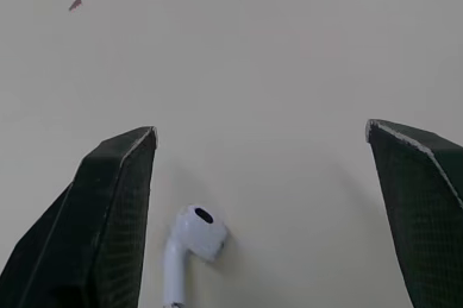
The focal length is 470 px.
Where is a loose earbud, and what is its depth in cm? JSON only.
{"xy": [187, 249], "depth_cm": 13.4}
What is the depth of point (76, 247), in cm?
6.1
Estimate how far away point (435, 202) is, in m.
0.071
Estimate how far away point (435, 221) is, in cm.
7.1
